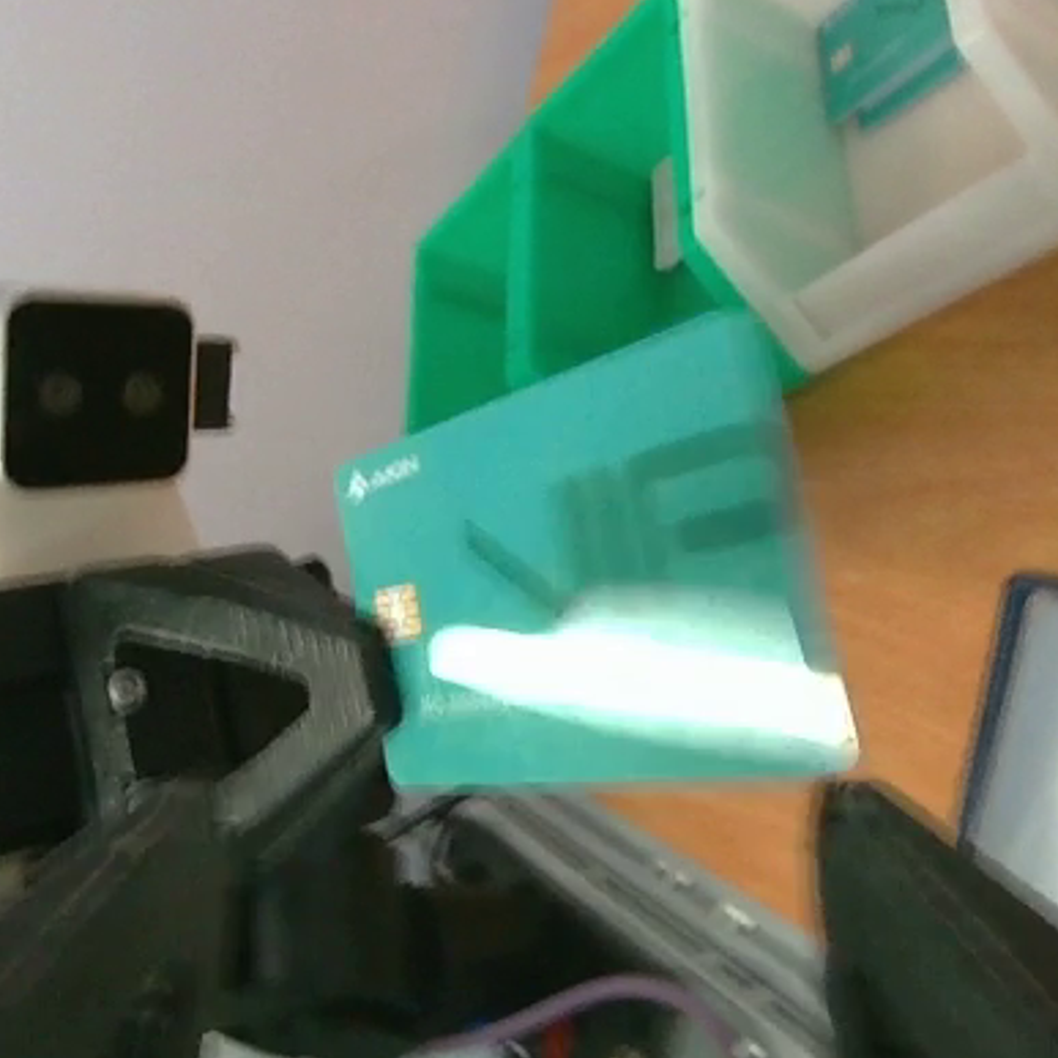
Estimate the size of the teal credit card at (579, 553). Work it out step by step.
Actual span: about 5.3 cm
Edge pixels: (542, 382), (628, 780)
Span in the image = sqrt((628 - 542)^2 + (780 - 382)^2) = 407 px
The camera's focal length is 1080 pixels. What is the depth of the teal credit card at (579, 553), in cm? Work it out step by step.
Distance from the camera = focal length * actual span / span in the image = 1080 * 5.3 / 407 = 14.1 cm
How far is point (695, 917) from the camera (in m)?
0.43
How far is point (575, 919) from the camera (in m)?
0.47
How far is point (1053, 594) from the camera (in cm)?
31.6
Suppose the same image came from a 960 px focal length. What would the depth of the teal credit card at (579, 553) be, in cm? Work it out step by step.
Distance from the camera = focal length * actual span / span in the image = 960 * 5.3 / 407 = 12.5 cm
